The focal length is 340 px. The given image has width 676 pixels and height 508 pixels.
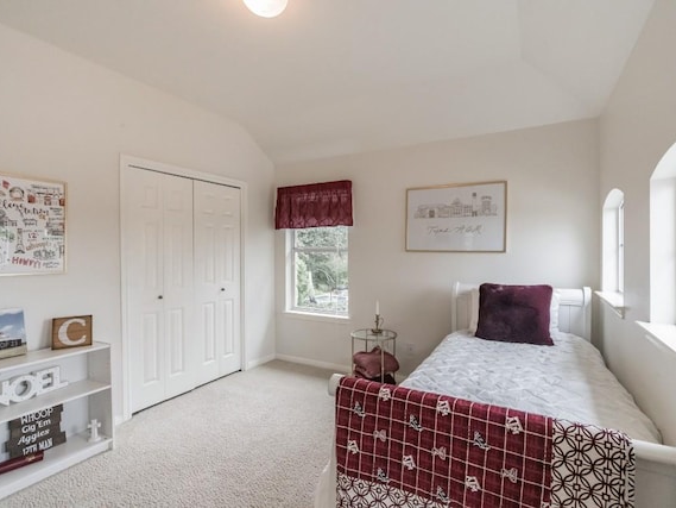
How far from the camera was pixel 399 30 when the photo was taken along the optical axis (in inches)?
86.1

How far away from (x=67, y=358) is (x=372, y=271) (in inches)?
101

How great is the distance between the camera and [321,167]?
3860 mm

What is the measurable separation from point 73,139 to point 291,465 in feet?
8.69

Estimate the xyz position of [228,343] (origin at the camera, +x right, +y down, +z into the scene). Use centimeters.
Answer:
(-115, 95, 369)

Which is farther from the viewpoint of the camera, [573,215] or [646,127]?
[573,215]

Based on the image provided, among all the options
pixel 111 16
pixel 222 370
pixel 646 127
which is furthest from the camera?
pixel 222 370

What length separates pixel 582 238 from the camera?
2668mm

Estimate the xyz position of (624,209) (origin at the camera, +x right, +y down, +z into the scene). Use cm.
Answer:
(173, -26, 199)

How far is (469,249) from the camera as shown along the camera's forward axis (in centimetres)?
308

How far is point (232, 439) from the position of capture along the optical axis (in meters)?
2.44

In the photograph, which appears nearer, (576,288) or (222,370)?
(576,288)

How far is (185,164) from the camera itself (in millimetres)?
3227

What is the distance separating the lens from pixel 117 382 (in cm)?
273

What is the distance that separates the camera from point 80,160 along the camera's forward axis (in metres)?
2.52

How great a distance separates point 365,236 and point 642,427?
2.65m

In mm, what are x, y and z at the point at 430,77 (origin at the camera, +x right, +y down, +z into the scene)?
(736, -1388, 2673)

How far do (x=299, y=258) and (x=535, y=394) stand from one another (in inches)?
119

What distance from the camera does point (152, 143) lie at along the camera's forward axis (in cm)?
297

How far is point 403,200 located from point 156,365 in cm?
271

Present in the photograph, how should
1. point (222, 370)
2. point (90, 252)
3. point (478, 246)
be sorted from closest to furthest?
1. point (90, 252)
2. point (478, 246)
3. point (222, 370)

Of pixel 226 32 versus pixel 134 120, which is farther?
pixel 134 120

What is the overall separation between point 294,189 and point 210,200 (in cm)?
93
